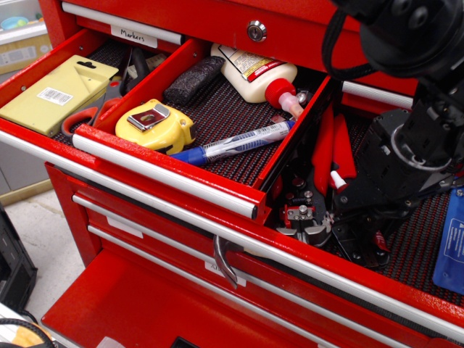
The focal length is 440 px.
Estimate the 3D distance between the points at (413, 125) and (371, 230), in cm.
9.7
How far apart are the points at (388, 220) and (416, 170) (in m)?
0.09
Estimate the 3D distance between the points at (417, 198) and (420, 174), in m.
0.05
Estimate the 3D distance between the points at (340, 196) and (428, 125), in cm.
7.7
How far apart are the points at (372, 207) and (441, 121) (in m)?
0.09
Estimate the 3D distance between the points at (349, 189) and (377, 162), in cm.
2.7
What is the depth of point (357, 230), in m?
0.36
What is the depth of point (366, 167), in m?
0.33
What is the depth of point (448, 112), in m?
0.26
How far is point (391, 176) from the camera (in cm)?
30.6
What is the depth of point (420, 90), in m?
0.27
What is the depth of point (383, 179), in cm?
31.5
